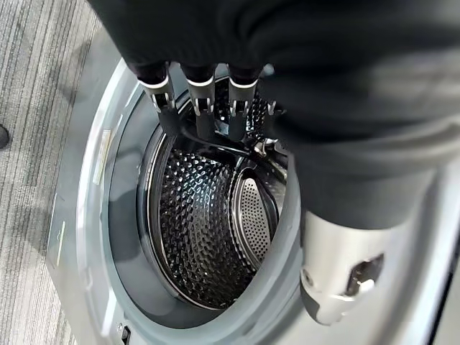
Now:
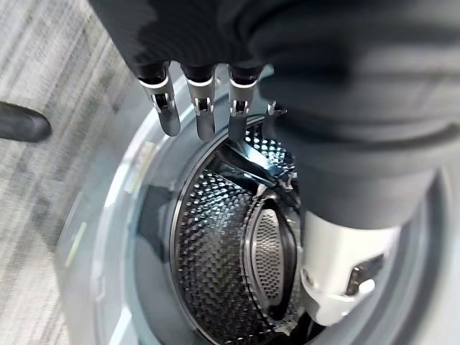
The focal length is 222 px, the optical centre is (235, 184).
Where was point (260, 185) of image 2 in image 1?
[236, 156]
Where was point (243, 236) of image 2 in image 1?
[229, 208]
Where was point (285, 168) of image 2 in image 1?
[258, 135]
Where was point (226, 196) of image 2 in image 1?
[204, 173]
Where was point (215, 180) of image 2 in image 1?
[187, 158]
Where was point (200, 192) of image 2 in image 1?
[175, 173]
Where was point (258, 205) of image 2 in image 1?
[238, 177]
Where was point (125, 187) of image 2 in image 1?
[93, 180]
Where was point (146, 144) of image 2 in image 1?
[104, 133]
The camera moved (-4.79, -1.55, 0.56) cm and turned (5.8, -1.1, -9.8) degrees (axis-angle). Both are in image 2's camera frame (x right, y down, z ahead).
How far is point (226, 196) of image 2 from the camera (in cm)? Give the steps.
Match in image 1: (204, 173)
Lens distortion: small
With the camera's turn undone = (204, 173) rotated by (-5.8, 1.1, 9.8) degrees = (209, 191)
Shift in x = 209 - 226 = -17 px
Pixels from centre = 209 - 235 = -26 px
Depth = (focal length * move right - pixels from centre * move ahead) / shift = (222 * (-4.79) - (-26) * 0.56) / (-17) = (-1063.38 - (-14.56)) / (-17) = -1048.82 / (-17) = 61.7 cm
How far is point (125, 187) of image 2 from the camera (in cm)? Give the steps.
Match in image 1: (93, 180)
Lens distortion: small
With the camera's turn undone = (93, 180) rotated by (-5.8, 1.1, 9.8) degrees = (100, 179)
Shift in x = 100 - 125 = -25 px
Pixels from centre = 100 - 235 = -135 px
Depth = (focal length * move right - pixels from centre * move ahead) / shift = (222 * (-4.79) - (-135) * 0.56) / (-25) = (-1063.38 - (-75.6)) / (-25) = -987.78 / (-25) = 39.5 cm
